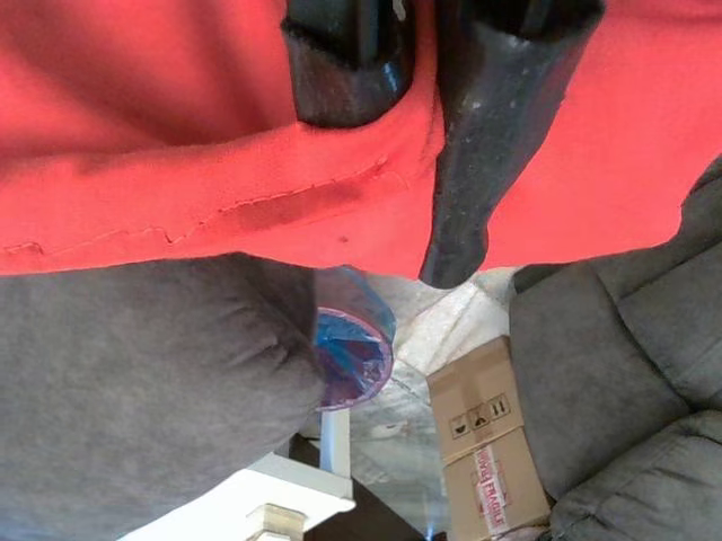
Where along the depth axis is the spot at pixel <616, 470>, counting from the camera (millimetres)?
~569 millimetres
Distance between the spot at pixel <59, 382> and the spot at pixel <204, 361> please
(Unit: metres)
~0.109 metres
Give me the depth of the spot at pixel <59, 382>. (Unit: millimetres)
~316 millimetres
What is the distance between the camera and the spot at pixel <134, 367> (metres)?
~0.302 metres
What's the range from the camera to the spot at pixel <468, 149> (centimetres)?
~6.0 centimetres
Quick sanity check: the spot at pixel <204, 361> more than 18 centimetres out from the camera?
Yes
